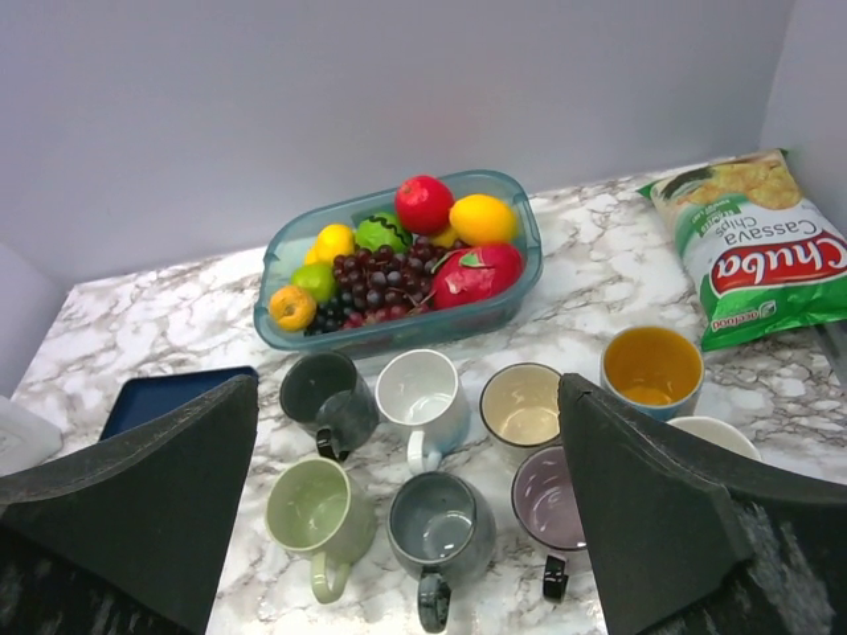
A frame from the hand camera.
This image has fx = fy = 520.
Measured along the approach axis, the fingertips are short of the white mug at [421, 400] by 23 centimetres.
The distance separating the purple mug at [543, 490] from the fingertips is 39 centimetres.
The left-right offset of the grey-blue mug at [442, 529] with respect to the end effector is 2 centimetres right.
To line up with the pale green glazed ceramic mug at [319, 515], the gripper must shift left.
The grey-blue mug at [442, 529] lies ahead of the gripper tips, along the gripper axis, by 9 centimetres.
From the viewpoint of this photo, the pale green glazed ceramic mug at [319, 515] is 54 centimetres away.
